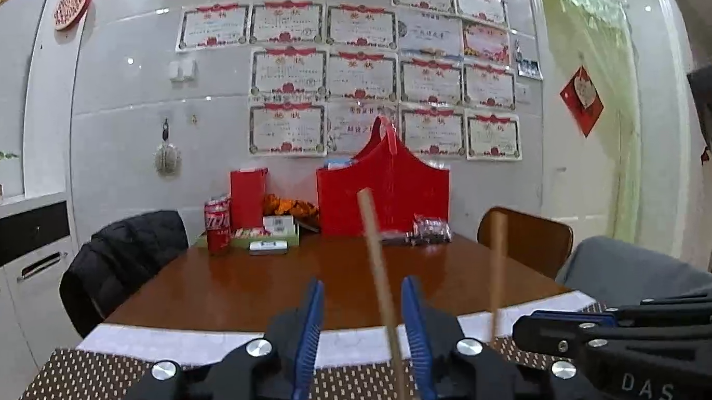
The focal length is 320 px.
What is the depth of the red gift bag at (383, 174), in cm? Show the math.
Actual size ≈ 41.5 cm
Edge pixels: (317, 180), (448, 169)
Apparent size = √((448 − 317)² + (180 − 169)²) = 131 px
Distance = focal length × actual size ÷ apparent size = 320 × 41.5 ÷ 131 = 101.4 cm
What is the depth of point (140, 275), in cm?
59.9
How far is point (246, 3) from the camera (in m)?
0.97
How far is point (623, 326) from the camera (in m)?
0.10
